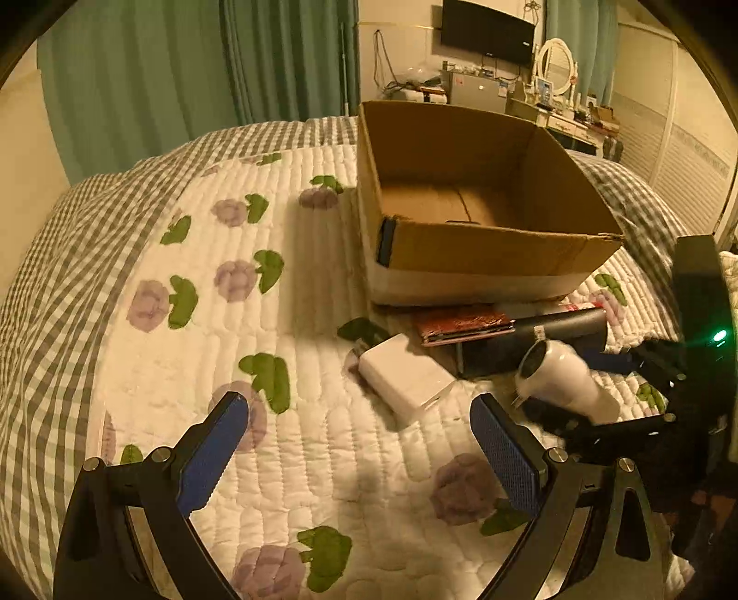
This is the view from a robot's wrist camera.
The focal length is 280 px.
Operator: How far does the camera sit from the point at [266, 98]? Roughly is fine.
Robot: ~62 inches
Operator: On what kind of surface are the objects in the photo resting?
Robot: A bed with a quilted cover
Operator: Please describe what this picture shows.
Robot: An open cardboard box sits on a floral quilted bed cover beside a white charger and several other small items, with a robotic gripper's jaws in the foreground and another dark device at the right.
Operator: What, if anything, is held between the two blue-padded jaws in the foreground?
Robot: Nothing
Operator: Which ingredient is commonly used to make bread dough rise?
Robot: Yeast
